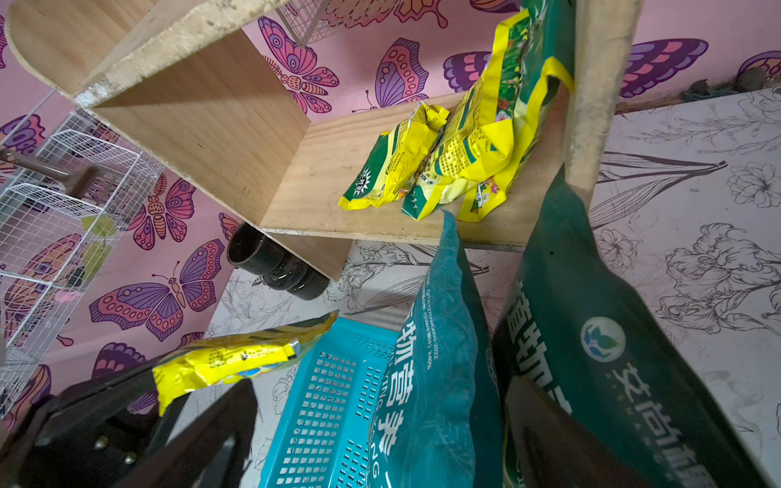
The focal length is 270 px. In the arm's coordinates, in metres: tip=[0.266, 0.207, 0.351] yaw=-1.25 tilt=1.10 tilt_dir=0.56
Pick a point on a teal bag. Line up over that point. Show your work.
Teal bag: at (435, 431)
Spot straight below the gripper: (441, 409)
Error right in the picture ~ -0.004 m
Error up in the picture ~ -0.009 m
Picture right, in the arm's axes = (cos(yaw), sin(yaw)) = (cos(-1.25), sin(-1.25)) = (0.315, -0.949)
Picture up, in the arm's axes = (-sin(yaw), cos(yaw)) = (0.949, 0.315)
Move = error right * picture right + error up * picture up = -0.004 * (0.315, -0.949) + (-0.009) * (0.949, 0.315) = (-0.010, 0.001) m
Target = tip + move = (0.266, 0.207) + (-0.010, 0.001) = (0.256, 0.208) m
Length of the move = sqrt((-0.010)**2 + 0.001**2) = 0.010 m
Lined up already (within 0.02 m)? 0.010 < 0.02, so yes
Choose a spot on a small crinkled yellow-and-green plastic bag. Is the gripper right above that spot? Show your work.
Small crinkled yellow-and-green plastic bag: at (402, 146)
Spot straight below the gripper: (441, 409)
Error right in the picture ~ -0.007 m
Error up in the picture ~ 0.182 m
Picture right, in the arm's axes = (cos(yaw), sin(yaw)) = (cos(-1.25), sin(-1.25)) = (0.315, -0.949)
Picture up, in the arm's axes = (-sin(yaw), cos(yaw)) = (0.949, 0.315)
Move = error right * picture right + error up * picture up = -0.007 * (0.315, -0.949) + 0.182 * (0.949, 0.315) = (0.171, 0.064) m
Target = tip + move = (0.266, 0.207) + (0.171, 0.064) = (0.437, 0.271) m
Length of the move = sqrt(0.171**2 + 0.064**2) = 0.183 m
Lined up (within 0.02 m)? 0.183 >= 0.02, so no
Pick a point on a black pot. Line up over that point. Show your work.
Black pot: at (256, 253)
Spot straight below the gripper: (441, 409)
Error right in the picture ~ -0.301 m
Error up in the picture ~ 0.213 m
Picture right, in the arm's axes = (cos(yaw), sin(yaw)) = (cos(-1.25), sin(-1.25)) = (0.315, -0.949)
Picture up, in the arm's axes = (-sin(yaw), cos(yaw)) = (0.949, 0.315)
Move = error right * picture right + error up * picture up = -0.301 * (0.315, -0.949) + 0.213 * (0.949, 0.315) = (0.107, 0.353) m
Target = tip + move = (0.266, 0.207) + (0.107, 0.353) = (0.373, 0.560) m
Length of the move = sqrt(0.107**2 + 0.353**2) = 0.369 m
Lined up already (within 0.02 m)? 0.369 >= 0.02, so no
